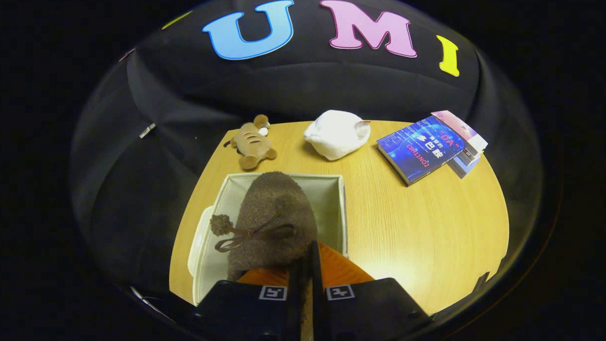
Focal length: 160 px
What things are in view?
In view are a brown plush toy, a soft white item, a blue book, a brown knitted item with a bow, a cream box, a wooden table, colourful letters on a dark backdrop and the gripper.
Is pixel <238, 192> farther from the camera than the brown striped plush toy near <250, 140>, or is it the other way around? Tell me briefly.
The brown striped plush toy near <250, 140>.
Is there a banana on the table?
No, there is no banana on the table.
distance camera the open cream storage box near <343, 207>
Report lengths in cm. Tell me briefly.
About 19.7 cm.
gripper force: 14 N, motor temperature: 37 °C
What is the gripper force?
The gripper force is 14 N.
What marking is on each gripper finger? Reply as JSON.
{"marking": "black-and-white square tag"}
